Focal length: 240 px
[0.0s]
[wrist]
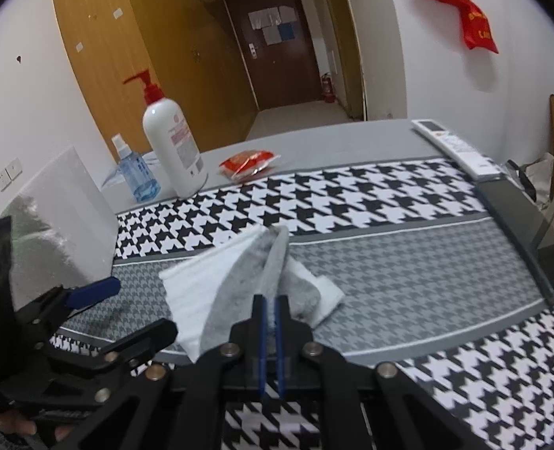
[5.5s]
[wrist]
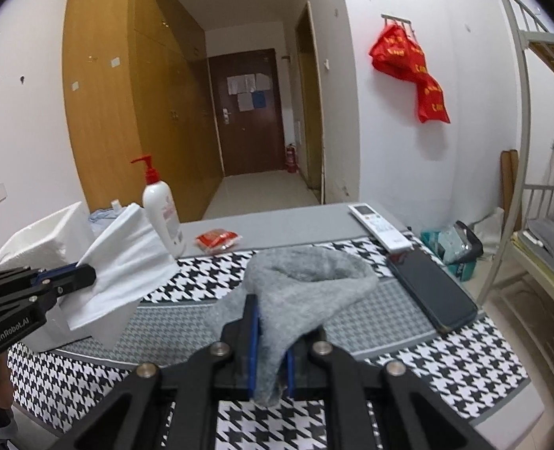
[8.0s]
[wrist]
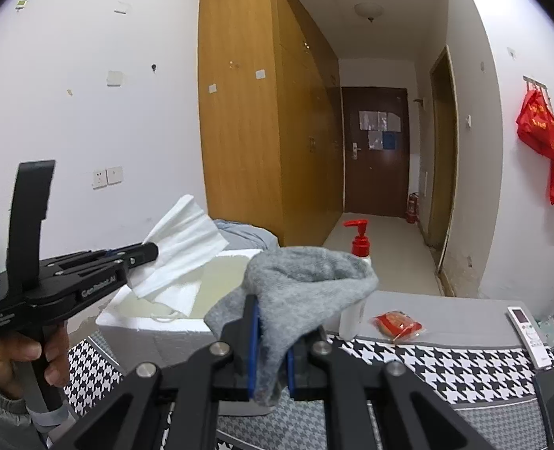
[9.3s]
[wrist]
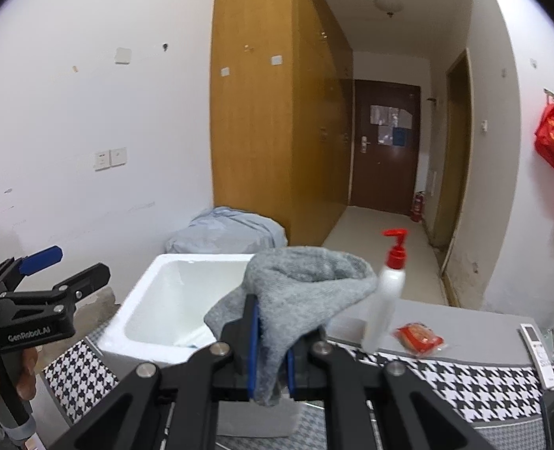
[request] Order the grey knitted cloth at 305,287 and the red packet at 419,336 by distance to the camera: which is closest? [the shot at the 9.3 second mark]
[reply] the grey knitted cloth
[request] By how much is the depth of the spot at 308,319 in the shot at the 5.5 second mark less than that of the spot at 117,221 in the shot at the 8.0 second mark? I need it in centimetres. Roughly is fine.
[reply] 96 centimeters
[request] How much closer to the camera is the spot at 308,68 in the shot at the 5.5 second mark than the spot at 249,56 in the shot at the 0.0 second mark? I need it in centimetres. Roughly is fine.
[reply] 65 centimeters
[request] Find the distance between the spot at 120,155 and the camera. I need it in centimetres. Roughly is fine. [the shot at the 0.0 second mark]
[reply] 33 centimeters
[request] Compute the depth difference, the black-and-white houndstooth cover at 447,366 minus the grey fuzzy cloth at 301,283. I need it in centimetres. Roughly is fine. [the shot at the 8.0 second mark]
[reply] 15 centimeters
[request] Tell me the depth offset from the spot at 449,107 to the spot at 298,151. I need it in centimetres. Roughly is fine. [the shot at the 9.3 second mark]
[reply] -43 centimeters
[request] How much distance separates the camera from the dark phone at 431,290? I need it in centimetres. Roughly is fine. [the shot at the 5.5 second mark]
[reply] 27 centimeters
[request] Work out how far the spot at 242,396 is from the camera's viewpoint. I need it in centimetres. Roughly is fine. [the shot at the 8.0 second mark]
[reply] 6 centimeters
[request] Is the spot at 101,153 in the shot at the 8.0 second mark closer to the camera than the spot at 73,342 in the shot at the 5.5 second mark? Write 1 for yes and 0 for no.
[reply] 0
